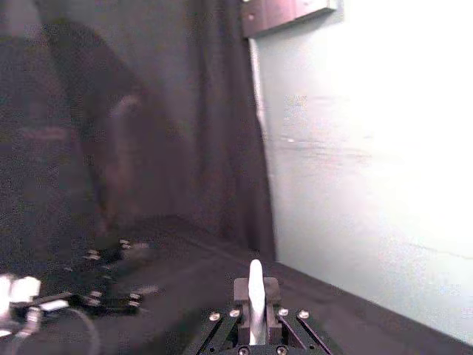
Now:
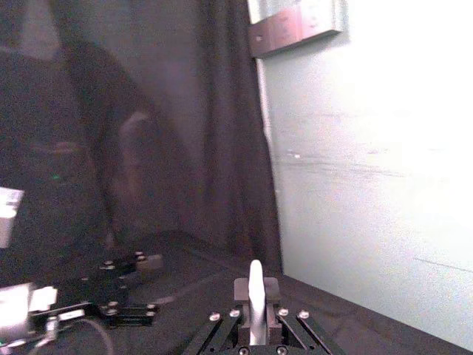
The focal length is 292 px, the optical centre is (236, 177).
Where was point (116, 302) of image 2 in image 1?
[98, 292]
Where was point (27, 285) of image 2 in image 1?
[8, 276]
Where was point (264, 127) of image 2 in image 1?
[257, 110]
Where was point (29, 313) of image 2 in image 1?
[10, 303]
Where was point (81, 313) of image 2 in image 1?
[64, 303]
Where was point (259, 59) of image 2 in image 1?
[251, 39]
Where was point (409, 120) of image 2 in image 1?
[405, 103]
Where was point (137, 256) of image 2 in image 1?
[122, 244]
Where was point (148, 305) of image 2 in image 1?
[131, 295]
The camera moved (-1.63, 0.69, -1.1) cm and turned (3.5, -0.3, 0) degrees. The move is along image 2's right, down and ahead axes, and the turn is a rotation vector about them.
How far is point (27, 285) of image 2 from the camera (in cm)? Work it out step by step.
Match in image 1: (8, 276)
Lens distortion: small
With the camera's turn undone = (8, 276) rotated by (-3.5, 0.3, 0) degrees = (5, 296)
Shift in x = 5 - 27 = -22 px
Pixels from centre = 5 - 236 = -231 px
Depth = (focal length · move right - pixels from centre · move ahead) / shift = (292 · (-1.63) - (-231) · (-1.1)) / (-22) = (-475.96 - 254.1) / (-22) = -730.06 / (-22) = 33.2 cm
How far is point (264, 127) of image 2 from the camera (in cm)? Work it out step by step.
Match in image 1: (257, 110)
Lens distortion: small
With the camera's turn undone = (257, 110) rotated by (-3.5, 0.3, 0) degrees = (258, 129)
Shift in x = 258 - 264 = -6 px, too small to triangulate
Estimated depth ≈ 88.9 cm
